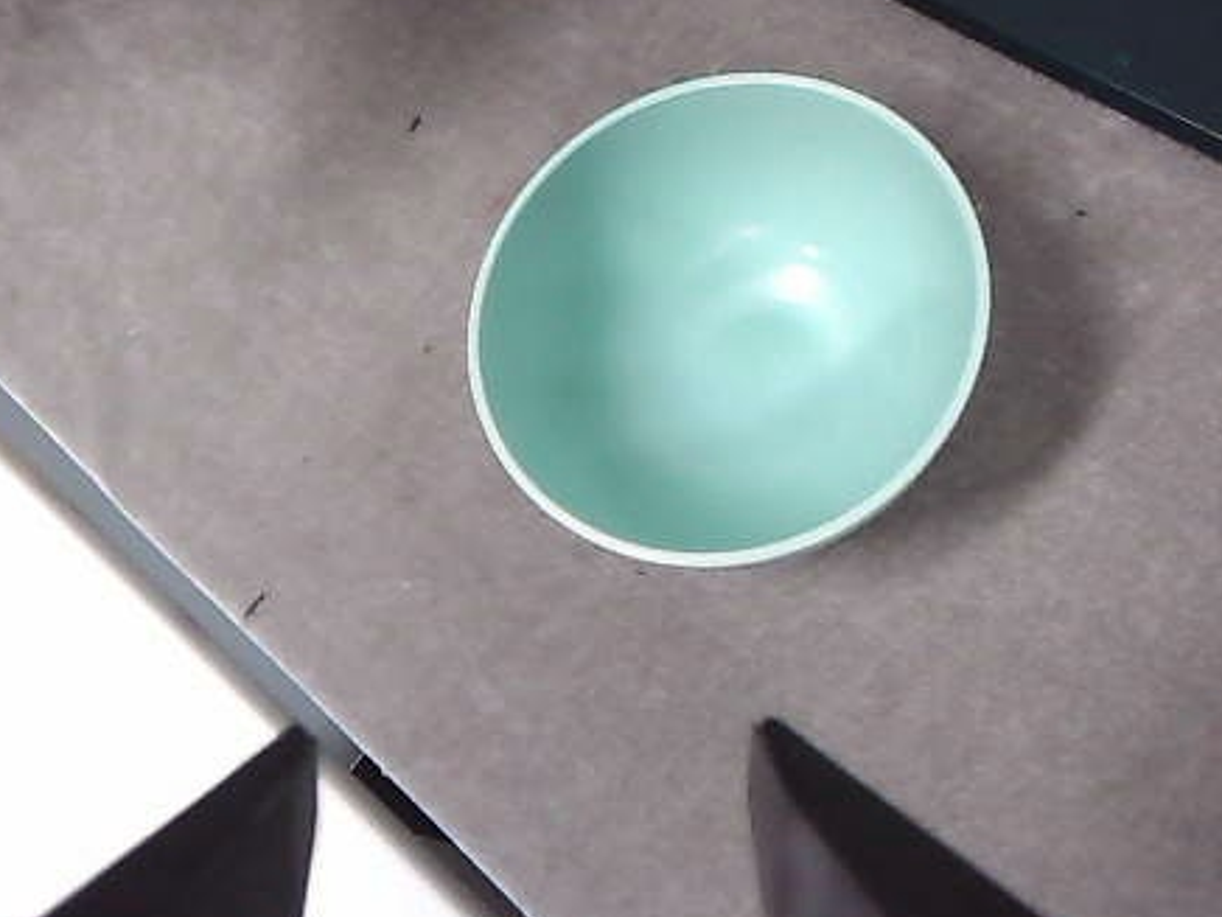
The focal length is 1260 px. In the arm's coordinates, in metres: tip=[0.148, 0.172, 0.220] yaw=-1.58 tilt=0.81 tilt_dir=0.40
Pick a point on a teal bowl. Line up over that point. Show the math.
Teal bowl: pixel (732, 295)
Where the gripper would land: (853, 864)
Offset right in the picture ≈ -0.018 m
Offset up in the picture ≈ 0.145 m
Picture right, in the arm's axes = (cos(yaw), sin(yaw)) = (cos(-1.58), sin(-1.58)) = (-0.009, -1.000)
Picture up, in the arm's axes = (-sin(yaw), cos(yaw)) = (1.000, -0.009)
Move = offset right × picture right + offset up × picture up = -0.018 × (-0.009, -1.000) + 0.145 × (1.000, -0.009) = (0.145, 0.017) m
Goal = tip + move = (0.148, 0.172) + (0.145, 0.017) = (0.293, 0.189) m
Length of the move = √(0.145² + 0.017²) = 0.146 m
Lined up before the move (within 0.02 m)? 0.146 ≥ 0.02, so no
